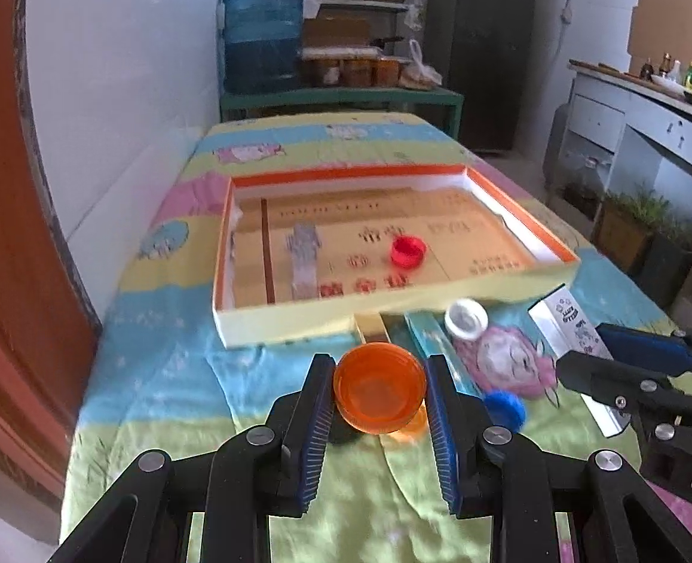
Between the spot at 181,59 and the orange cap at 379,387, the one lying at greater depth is the spot at 181,59.
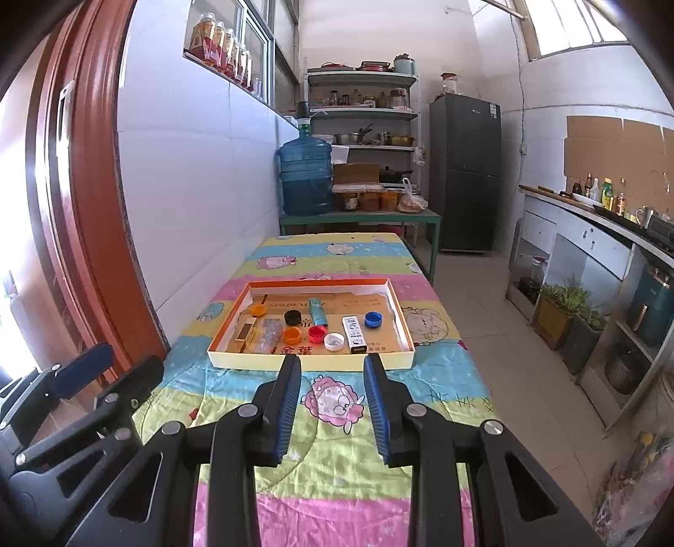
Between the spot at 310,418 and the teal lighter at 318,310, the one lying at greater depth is the teal lighter at 318,310.
